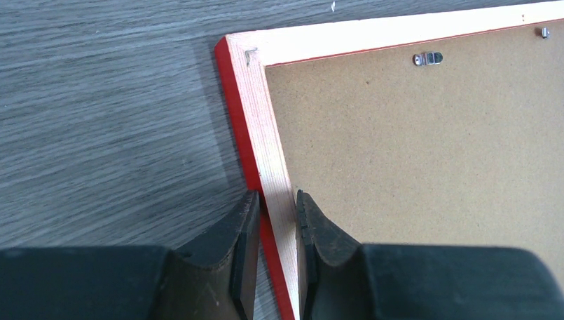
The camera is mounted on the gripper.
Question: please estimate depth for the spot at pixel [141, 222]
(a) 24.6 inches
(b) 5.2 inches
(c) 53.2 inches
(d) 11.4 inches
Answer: b

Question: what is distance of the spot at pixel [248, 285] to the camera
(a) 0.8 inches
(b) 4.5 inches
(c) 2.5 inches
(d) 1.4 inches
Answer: b

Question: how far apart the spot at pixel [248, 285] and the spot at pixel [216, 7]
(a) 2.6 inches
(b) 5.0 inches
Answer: b

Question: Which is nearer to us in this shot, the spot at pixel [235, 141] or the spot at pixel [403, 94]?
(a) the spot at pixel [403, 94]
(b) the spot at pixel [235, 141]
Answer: b

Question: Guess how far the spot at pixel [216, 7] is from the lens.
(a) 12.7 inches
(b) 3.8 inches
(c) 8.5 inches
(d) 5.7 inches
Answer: d

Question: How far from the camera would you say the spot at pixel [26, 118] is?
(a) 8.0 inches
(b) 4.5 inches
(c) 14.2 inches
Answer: b

